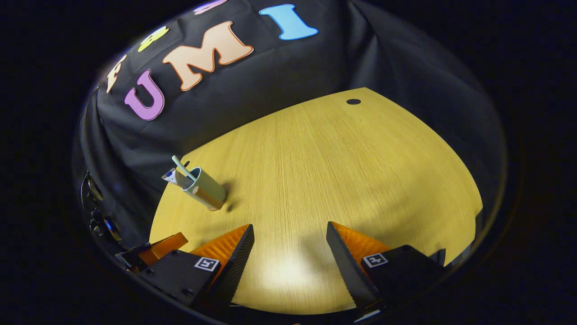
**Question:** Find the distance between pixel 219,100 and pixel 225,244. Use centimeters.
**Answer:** about 63.6 cm

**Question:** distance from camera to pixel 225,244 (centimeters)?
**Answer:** about 9.8 cm

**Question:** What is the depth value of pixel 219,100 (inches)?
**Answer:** about 20.7 in

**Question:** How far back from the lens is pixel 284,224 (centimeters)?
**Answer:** about 26.1 cm

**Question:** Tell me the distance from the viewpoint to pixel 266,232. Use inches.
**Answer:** about 10.2 in

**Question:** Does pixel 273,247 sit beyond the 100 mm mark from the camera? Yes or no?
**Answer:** yes

